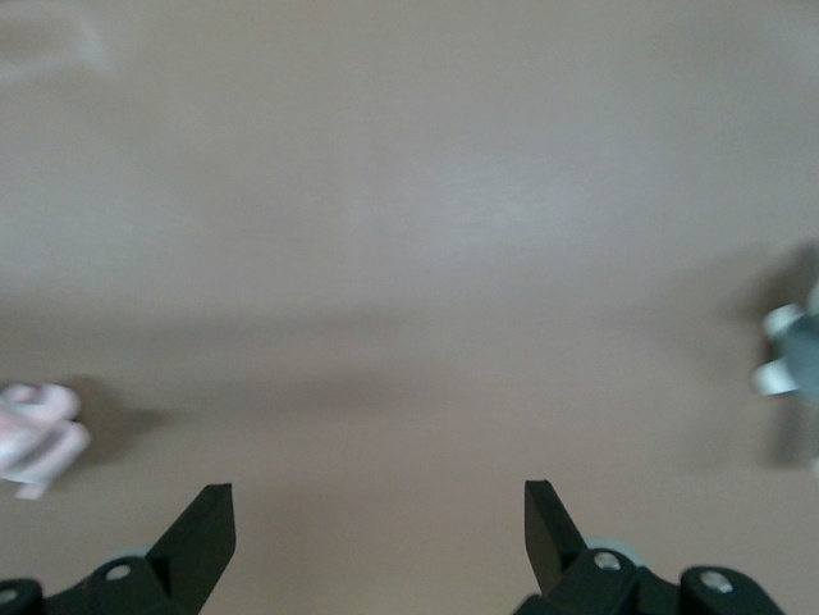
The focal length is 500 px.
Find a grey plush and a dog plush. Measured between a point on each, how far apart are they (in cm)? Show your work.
Grey plush: at (794, 352), depth ~ 56.4 cm
Dog plush: at (40, 434), depth ~ 58.5 cm
Offset across the image ~ 88.8 cm
Depth offset = 58.5 - 56.4 = 2.1 cm
Distance = sqrt(offset across the image**2 + depth offset**2) = sqrt(88.8**2 + 2.1**2) = 88.8 cm
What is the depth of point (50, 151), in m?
0.616
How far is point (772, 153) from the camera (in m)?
0.595
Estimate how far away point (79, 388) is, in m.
0.649
